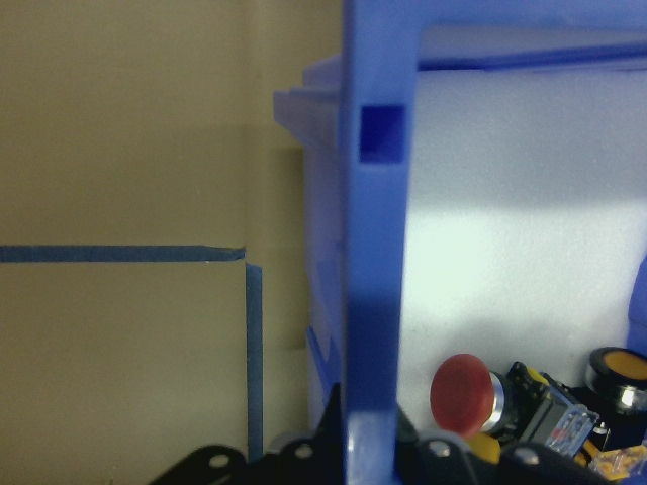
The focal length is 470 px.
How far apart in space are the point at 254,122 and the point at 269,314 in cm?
11.8

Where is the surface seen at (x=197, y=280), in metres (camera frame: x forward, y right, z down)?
(0.283, -0.079, 0.023)

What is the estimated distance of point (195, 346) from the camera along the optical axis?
294mm

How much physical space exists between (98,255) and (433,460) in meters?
0.226

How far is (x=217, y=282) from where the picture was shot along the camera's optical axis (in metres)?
0.285

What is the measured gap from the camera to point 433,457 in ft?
0.371

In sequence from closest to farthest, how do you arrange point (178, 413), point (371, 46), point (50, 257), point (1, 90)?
point (371, 46), point (1, 90), point (50, 257), point (178, 413)

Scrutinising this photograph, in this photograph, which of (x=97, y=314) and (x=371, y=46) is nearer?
(x=371, y=46)

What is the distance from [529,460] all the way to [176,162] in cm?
22.4

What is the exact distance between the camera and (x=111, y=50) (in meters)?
0.242

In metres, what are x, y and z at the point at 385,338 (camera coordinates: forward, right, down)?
(0.105, 0.013, 0.022)

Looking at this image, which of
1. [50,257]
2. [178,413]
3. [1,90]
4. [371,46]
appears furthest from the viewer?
[178,413]

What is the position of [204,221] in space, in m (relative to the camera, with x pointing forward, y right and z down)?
(0.274, -0.072, -0.012)

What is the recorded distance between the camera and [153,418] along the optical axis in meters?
0.302

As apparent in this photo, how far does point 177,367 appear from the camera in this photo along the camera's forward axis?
296 millimetres

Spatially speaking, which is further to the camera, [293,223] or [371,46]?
[293,223]

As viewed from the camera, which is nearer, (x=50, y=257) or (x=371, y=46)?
(x=371, y=46)

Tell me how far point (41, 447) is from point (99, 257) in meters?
0.133

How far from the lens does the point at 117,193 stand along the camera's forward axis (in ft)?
0.858

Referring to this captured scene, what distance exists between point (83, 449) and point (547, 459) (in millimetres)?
295

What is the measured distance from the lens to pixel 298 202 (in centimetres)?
28.1

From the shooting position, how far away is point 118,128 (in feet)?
0.829

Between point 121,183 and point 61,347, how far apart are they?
10.7cm
